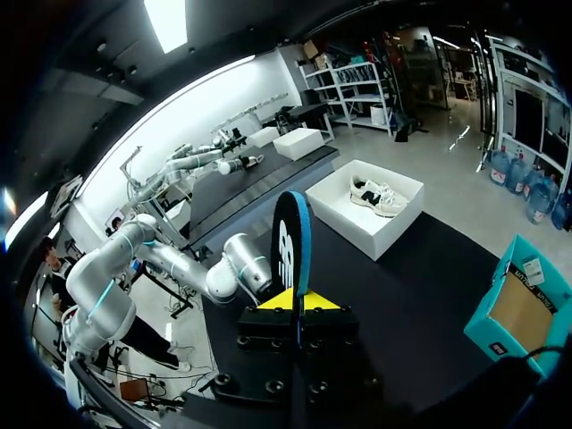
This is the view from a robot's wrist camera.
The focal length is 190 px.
In this photo, of pixel [407, 77] and pixel [236, 172], the more distant one is pixel [407, 77].
By my estimate, pixel [416, 176] is 194 cm from the camera.
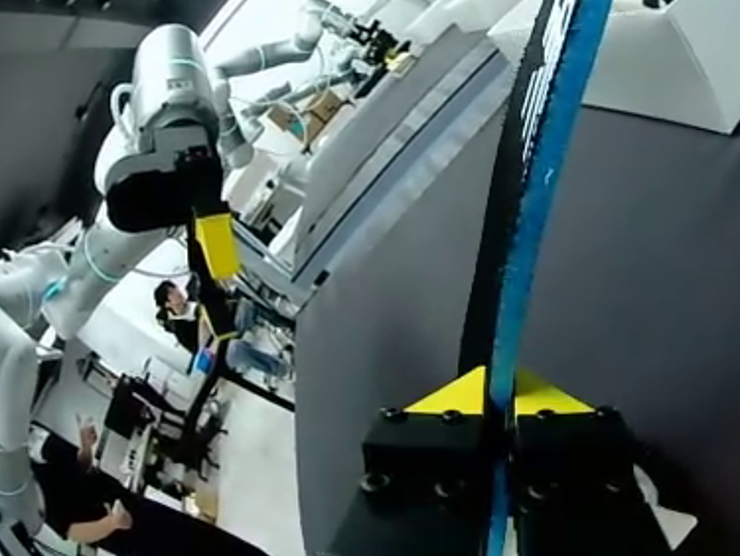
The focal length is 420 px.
In this photo, of pixel [249, 507] and pixel [681, 42], the more distant one is pixel [249, 507].
By my estimate, pixel [220, 426] is 414 cm from the camera.
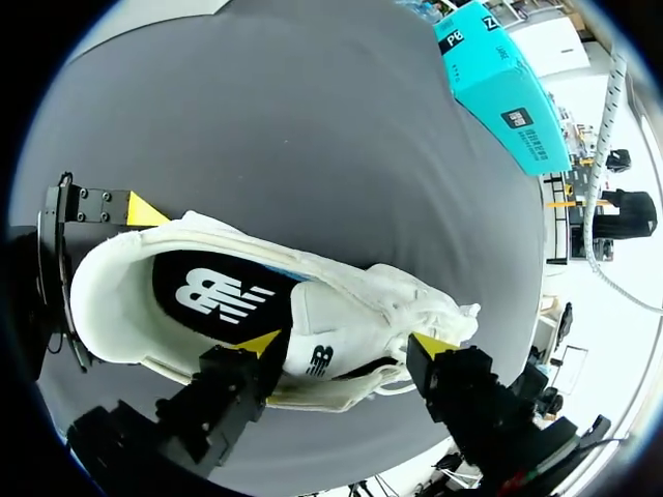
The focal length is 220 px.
In this photo, of pixel [415, 424] and pixel [270, 194], the more distant one is pixel [415, 424].
By my estimate, pixel [242, 161] is 15 cm from the camera.
